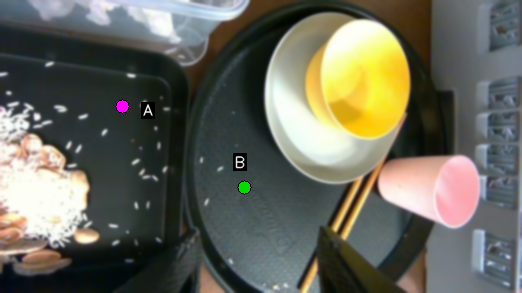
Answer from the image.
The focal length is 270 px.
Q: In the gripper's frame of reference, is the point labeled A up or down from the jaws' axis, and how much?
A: Up 0.4 centimeters
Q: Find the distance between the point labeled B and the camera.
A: 27.4 centimeters
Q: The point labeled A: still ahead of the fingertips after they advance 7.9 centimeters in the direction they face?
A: Yes
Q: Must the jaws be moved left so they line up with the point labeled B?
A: Yes
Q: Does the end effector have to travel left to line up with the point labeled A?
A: Yes
